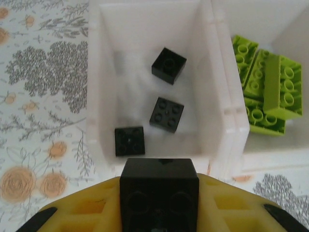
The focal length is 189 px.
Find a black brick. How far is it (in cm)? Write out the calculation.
Position in the image: (159, 191)
Edge pixels: (119, 195), (198, 195)
Size in pixels = 198 - 119 = 79 px
True size ≈ 3.1 cm
Distance = focal length * true size / size in pixels = 189 * 3.1 / 79 = 7.4 cm
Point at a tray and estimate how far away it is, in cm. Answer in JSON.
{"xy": [224, 101], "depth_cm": 15.8}
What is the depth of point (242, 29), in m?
0.227
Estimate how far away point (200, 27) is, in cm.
19.0
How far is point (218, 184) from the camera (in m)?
0.079
